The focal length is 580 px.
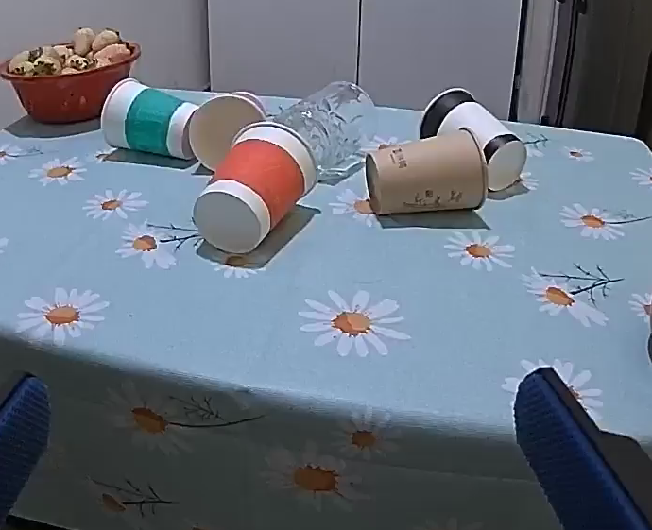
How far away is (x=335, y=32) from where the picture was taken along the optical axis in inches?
68.24

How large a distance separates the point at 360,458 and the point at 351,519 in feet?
0.22

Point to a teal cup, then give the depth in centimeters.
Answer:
(149,120), 53.1 centimeters

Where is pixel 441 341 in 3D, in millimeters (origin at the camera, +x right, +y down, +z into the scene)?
(71, 47, 349)

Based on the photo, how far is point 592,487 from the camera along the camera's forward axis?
8.1 cm

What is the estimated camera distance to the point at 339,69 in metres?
1.80

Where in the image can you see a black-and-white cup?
(484, 129)

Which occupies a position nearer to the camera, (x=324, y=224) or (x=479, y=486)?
(x=479, y=486)

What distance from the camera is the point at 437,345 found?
345 mm

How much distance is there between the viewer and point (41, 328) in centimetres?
33.5

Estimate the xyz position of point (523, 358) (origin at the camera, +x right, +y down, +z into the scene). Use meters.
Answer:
(0.119, 0.058, 0.335)

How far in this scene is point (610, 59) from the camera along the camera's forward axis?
1162 millimetres

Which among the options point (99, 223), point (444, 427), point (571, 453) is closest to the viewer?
point (571, 453)

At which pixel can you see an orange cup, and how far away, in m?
(255, 197), 0.398 m

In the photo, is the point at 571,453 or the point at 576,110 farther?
the point at 576,110

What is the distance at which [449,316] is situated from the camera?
368mm

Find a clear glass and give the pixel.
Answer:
(331, 125)

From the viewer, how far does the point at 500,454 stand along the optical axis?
294 mm

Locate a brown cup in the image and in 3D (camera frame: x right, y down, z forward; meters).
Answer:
(425, 174), at (0.079, -0.070, 0.448)

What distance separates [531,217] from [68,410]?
39.9 centimetres

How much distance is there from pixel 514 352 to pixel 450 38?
1561mm

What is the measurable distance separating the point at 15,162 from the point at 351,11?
54.81 inches
